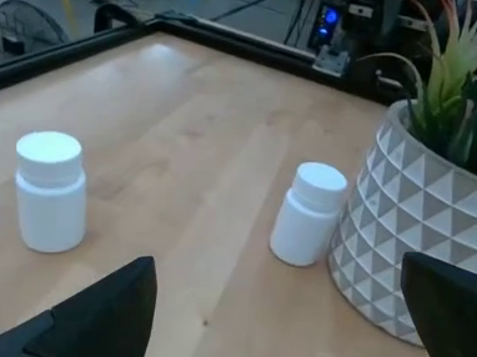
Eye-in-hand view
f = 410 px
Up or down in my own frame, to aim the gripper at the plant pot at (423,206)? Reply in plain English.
It's down in the gripper's frame.
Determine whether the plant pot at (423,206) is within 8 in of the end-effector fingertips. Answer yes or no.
Yes
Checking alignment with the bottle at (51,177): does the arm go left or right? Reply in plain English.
left
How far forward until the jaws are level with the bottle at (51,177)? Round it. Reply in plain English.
It's 5 in.
